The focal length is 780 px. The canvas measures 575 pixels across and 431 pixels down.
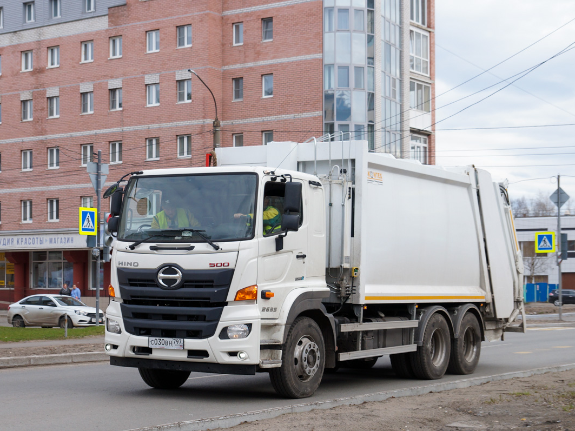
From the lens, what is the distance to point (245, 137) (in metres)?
41.4

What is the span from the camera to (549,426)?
7248mm

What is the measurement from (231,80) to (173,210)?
112 ft

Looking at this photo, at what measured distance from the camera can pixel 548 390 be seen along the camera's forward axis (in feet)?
32.8

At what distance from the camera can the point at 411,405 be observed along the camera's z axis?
8718 millimetres

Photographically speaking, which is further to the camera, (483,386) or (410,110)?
(410,110)

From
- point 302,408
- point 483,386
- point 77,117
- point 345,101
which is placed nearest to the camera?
point 302,408

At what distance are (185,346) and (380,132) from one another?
32.6 meters

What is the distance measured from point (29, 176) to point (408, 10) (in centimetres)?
2504

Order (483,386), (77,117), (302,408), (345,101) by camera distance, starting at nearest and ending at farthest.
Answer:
(302,408) → (483,386) → (345,101) → (77,117)

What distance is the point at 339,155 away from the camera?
10.4 meters

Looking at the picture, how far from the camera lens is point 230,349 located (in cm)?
850

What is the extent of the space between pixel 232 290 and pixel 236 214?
86cm

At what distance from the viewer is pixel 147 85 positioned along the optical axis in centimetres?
4392

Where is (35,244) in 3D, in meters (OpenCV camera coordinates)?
(-15.01, 1.71, 46.07)

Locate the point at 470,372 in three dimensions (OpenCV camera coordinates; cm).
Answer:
(303, 260, 1291)

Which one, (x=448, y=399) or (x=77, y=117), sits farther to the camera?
(x=77, y=117)

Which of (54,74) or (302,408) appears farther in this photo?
(54,74)

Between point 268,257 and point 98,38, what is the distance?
39963 millimetres

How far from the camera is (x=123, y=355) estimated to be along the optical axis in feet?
29.6

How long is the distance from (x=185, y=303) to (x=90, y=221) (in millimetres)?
14576

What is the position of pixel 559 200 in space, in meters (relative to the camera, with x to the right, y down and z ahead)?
(10.83, -0.58, 31.00)

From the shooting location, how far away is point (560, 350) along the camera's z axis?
1830cm
